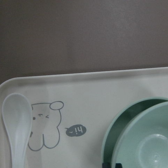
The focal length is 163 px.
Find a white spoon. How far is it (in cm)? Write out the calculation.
Position in the image: (17, 119)
Edges: (6, 131), (30, 130)
Size in the image = sqrt((30 - 6)**2 + (131 - 130)**2) = 24 px
Real size ~ 2.9 cm
Depth = focal length * real size / size in the image = 163 * 2.9 / 24 = 19.7 cm
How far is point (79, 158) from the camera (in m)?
0.227
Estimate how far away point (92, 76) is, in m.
0.241
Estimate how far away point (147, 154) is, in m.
0.199
